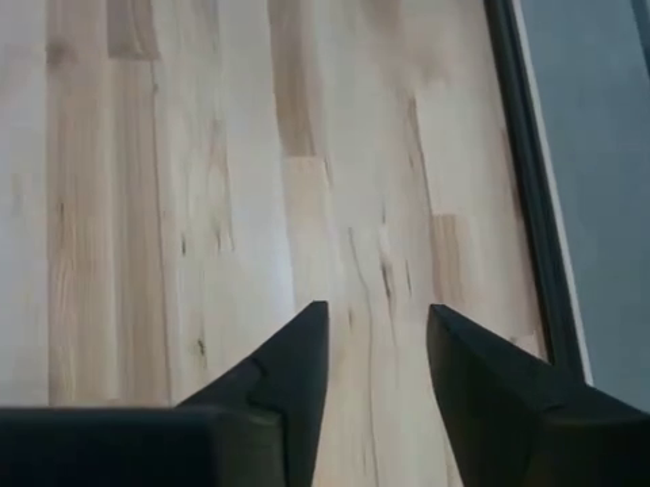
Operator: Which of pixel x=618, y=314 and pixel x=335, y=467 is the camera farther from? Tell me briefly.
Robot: Pixel x=618, y=314, I'd say.
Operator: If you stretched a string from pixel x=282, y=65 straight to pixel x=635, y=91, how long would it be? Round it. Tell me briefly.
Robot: approx 72 inches
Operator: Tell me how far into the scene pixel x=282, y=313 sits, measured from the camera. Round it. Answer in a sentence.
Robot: It's 14 inches away.
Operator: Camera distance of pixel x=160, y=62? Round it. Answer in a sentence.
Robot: That's 14 inches.
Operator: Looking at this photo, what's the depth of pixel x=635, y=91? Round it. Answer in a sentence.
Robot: I'd estimate 65 inches.
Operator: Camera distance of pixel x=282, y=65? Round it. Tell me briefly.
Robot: Looks like 15 inches.
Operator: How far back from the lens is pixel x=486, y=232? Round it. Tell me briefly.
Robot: Roughly 16 inches from the viewpoint.
